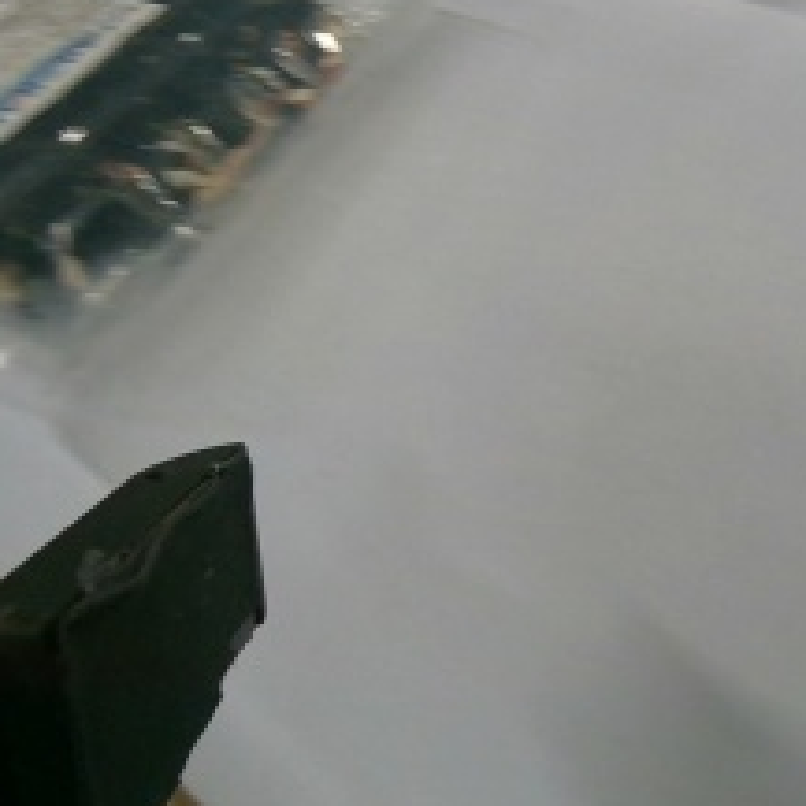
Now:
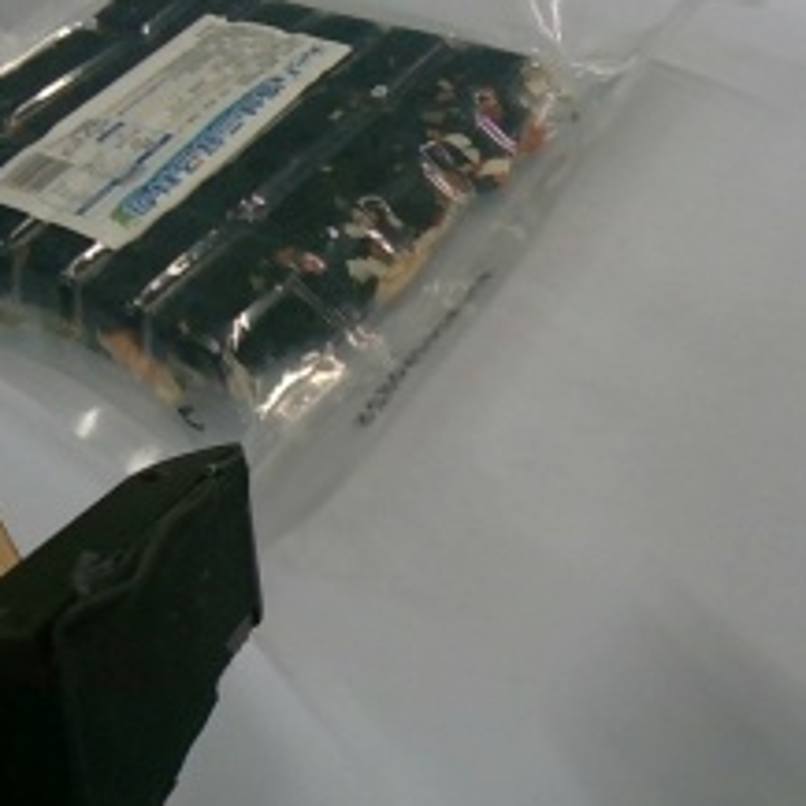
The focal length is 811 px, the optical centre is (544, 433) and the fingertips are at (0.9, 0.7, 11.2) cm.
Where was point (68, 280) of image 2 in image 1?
out of view
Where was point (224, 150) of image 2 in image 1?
[48, 92]
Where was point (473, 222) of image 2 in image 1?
[282, 141]
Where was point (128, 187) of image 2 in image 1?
out of view
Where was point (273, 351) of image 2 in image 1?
[101, 245]
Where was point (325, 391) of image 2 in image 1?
[152, 281]
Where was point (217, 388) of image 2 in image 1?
[49, 280]
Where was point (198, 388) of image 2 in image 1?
[36, 285]
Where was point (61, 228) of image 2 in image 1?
out of view
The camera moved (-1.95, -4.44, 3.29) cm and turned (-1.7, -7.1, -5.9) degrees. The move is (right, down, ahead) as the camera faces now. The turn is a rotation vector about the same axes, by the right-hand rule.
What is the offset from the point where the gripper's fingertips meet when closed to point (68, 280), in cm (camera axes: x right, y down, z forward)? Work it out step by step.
In image 1: out of view, so can't triangulate
Depth by eye ≈ 19.1 cm
Right of the camera = (x − centre x) × depth ÷ focal length = (68 − 544) × 19.1 ÷ 811 = -11.2 cm
Down from the camera = (y − centre y) × depth ÷ focal length = (280 − 433) × 19.1 ÷ 811 = -3.6 cm
Offset = (right, down, depth) − fingertips = (-11.2, -3.6, 19.1) − (0.9, 0.7, 11.2) = (-12.1, -4.3, 7.9) cm
Would closing now pinch that exact spot? no
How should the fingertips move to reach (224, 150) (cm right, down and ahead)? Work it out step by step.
In image 1: (48, 92)
Lens distortion: small
Corrected for the turn = (48, 92) rotated by (1.7, 7.1, 5.9) degrees = (207, 43)
Parallax in y = 43 − 150 = -107 px
Pixels from centre = 43 − 433 = -390 px
Depth = (focal length × move down − pixels from centre × move ahead) ÷ parallax = (811 × (-4.44) − (-390) × 3.29) ÷ (-107) = (-3600.84 − (-1283.1)) ÷ (-107) = -2317.74 ÷ (-107) = 21.7 cm
Right of the camera = (x − centre x) × depth ÷ focal length = (224 − 544) × 21.7 ÷ 811 = -8.6 cm
Down from the camera = (y − centre y) × depth ÷ focal length = (150 − 433) × 21.7 ÷ 811 = -7.6 cm
Offset = (right, down, depth) − fingertips = (-8.6, -7.6, 21.7) − (0.9, 0.7, 11.2) = (-9.5, -8.3, 10.5) cm
Would closing now pinch that exact spot? no
